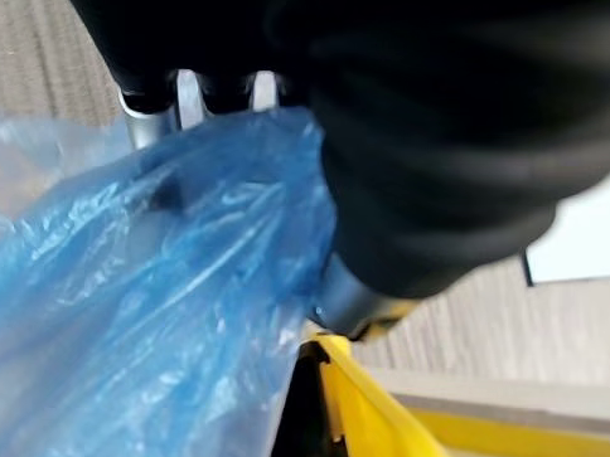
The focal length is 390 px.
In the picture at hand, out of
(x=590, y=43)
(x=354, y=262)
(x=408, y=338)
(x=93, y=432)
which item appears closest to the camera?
(x=590, y=43)

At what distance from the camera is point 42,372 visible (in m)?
0.131

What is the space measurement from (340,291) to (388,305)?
1.1 centimetres

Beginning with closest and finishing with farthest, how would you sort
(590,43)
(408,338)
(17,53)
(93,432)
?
1. (590,43)
2. (93,432)
3. (17,53)
4. (408,338)

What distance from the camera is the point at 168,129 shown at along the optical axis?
0.140m

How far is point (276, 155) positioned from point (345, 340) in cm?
6.0

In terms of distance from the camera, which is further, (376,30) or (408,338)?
(408,338)

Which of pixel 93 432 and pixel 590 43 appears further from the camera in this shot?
pixel 93 432

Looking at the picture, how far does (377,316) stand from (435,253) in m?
0.035

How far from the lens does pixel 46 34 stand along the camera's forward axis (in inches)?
22.10

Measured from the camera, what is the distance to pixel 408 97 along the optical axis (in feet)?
0.158

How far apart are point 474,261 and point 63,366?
13.2 cm

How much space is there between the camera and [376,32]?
0.048m

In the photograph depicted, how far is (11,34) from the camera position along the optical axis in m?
0.532

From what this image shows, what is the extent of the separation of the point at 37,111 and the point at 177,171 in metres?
0.538

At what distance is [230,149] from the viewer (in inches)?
5.05

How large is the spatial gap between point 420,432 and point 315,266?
0.045 meters

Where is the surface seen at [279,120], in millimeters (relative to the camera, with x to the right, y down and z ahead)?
(-8, -34, 127)

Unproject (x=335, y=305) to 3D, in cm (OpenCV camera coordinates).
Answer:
(0.7, 1.9, 9.4)

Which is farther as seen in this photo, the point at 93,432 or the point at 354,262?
the point at 93,432

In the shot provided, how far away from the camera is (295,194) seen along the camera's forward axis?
4.61 inches

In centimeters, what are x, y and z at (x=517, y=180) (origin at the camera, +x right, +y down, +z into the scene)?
(2.5, -0.6, 4.8)

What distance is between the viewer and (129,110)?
0.131 metres
